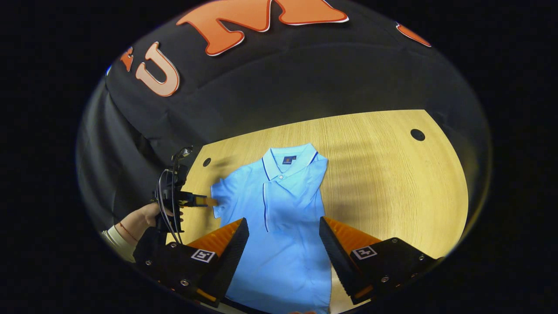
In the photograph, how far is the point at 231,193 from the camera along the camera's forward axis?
1.391 feet

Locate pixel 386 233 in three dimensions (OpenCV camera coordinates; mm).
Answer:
(219, 168, 184)

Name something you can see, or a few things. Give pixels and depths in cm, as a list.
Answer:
- collar [287, 159]: 42.6 cm
- pale wood-grain table [392, 174]: 25.6 cm
- shirt [279, 217]: 30.7 cm

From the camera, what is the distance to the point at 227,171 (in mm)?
503

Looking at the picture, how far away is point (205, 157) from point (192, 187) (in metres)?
0.193

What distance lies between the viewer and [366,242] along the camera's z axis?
0.076m

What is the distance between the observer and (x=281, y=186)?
0.365m

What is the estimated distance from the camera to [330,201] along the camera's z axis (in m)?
0.290

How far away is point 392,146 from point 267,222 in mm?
408

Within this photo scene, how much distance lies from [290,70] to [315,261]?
0.503 meters

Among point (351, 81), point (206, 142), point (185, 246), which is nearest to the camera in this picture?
point (185, 246)

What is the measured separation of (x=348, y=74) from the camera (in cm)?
26.7

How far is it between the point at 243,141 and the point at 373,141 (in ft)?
1.608

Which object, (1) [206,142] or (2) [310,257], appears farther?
(1) [206,142]

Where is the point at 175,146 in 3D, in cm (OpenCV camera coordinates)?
(-54.8, -8.2, 57.7)

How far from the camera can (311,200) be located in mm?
304

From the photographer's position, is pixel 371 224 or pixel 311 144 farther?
pixel 311 144

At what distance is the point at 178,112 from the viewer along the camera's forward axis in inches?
16.99
